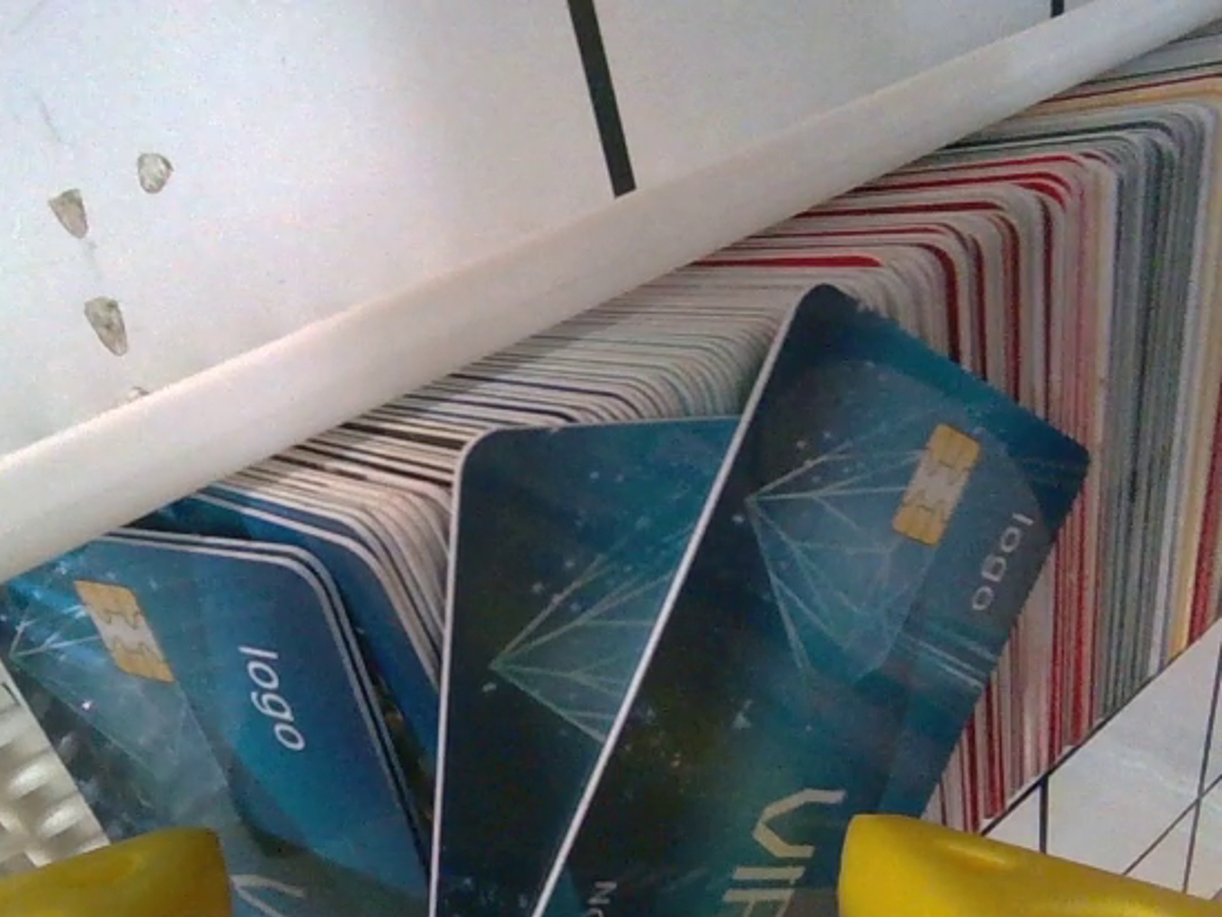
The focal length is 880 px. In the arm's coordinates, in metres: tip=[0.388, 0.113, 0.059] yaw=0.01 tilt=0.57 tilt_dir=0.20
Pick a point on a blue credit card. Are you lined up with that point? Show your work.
Blue credit card: pixel (889, 510)
Where the gripper would land: (528, 868)
Offset right in the image ≈ 0.031 m
Offset up in the image ≈ 0.038 m
Image right, in the arm's axes = (cos(yaw), sin(yaw)) = (cos(0.01), sin(0.01)) = (1.000, 0.010)
Image up, in the arm's axes = (-sin(yaw), cos(yaw)) = (-0.010, 1.000)
Move = offset right × image right + offset up × image up = 0.031 × (1.000, 0.010) + 0.038 × (-0.010, 1.000) = (0.031, 0.038) m
Target = tip + move = (0.388, 0.113) + (0.031, 0.038) = (0.419, 0.151) m
Length of the move = √(0.031² + 0.038²) = 0.049 m
Lined up (within 0.02 m)? 0.049 ≥ 0.02, so no
